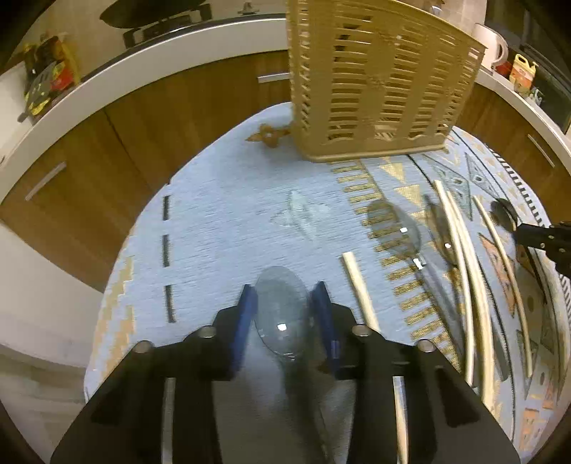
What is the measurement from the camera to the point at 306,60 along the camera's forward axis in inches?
4.30

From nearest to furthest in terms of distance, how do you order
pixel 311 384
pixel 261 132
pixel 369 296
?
pixel 311 384
pixel 369 296
pixel 261 132

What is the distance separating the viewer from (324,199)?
161mm

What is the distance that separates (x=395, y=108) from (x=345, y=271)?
5.33 inches

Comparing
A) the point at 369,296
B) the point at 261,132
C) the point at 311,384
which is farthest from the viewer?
the point at 261,132

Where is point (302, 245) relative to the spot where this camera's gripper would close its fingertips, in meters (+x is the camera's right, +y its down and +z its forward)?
(0.012, -0.029, 0.013)

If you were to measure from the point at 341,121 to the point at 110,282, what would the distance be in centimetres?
22.4

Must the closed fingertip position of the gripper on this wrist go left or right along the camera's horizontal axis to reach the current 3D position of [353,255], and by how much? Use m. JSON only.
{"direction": "right", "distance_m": 0.045}

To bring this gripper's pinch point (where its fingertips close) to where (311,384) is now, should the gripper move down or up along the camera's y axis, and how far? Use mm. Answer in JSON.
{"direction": "down", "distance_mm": 48}

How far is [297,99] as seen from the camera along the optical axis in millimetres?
158

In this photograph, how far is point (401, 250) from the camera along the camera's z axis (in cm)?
13.8

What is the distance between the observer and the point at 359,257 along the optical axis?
0.14 metres

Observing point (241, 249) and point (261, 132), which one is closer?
point (241, 249)

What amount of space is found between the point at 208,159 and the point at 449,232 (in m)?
0.22

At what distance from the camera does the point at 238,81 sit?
0.25 metres

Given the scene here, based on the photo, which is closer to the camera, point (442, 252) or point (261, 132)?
point (442, 252)

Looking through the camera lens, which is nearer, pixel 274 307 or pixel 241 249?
pixel 274 307

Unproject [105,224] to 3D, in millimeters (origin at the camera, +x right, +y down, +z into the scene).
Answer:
(-376, -25, 346)

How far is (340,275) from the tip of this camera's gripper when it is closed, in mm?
36

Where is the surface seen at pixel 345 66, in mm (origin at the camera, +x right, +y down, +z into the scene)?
(40, -111, 107)

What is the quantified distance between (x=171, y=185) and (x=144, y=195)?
0.24 meters

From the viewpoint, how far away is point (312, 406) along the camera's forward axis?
0.10 meters

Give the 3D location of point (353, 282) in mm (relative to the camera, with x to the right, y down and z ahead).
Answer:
(42, 28, 128)

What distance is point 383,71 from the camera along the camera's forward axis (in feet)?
0.36

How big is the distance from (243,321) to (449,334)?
0.435 feet

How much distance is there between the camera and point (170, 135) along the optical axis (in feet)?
0.93

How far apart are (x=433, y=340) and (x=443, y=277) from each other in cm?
4.6
